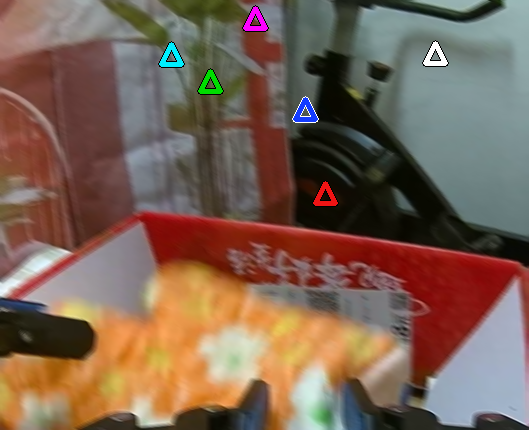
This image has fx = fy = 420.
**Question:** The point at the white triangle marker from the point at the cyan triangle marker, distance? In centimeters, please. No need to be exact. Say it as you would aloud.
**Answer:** Seventy-two centimetres

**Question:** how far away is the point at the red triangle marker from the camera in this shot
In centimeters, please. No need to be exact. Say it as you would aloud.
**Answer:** One hundred seven centimetres

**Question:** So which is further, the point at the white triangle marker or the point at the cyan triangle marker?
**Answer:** The point at the white triangle marker

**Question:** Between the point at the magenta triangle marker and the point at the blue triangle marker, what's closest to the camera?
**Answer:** The point at the magenta triangle marker

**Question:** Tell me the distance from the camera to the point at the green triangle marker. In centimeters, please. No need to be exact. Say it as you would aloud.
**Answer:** Eighty-one centimetres

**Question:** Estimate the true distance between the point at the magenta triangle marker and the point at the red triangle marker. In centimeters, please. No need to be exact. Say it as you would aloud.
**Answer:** Forty-seven centimetres

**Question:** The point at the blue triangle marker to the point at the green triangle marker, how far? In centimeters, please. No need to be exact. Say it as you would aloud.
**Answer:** Thirty-six centimetres

